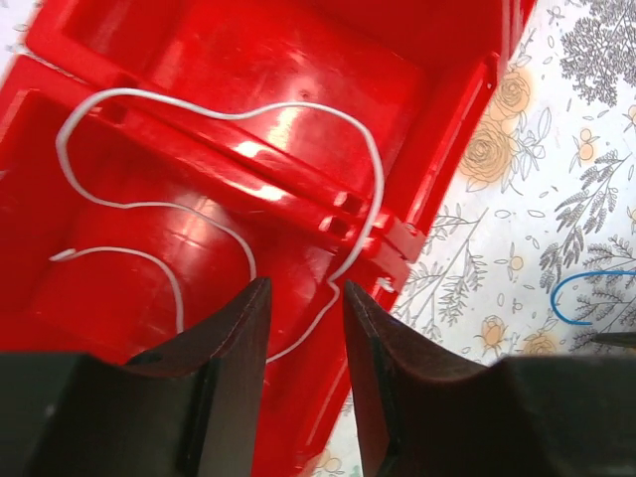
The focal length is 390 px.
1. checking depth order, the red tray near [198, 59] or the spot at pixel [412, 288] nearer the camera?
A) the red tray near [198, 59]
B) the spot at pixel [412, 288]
A
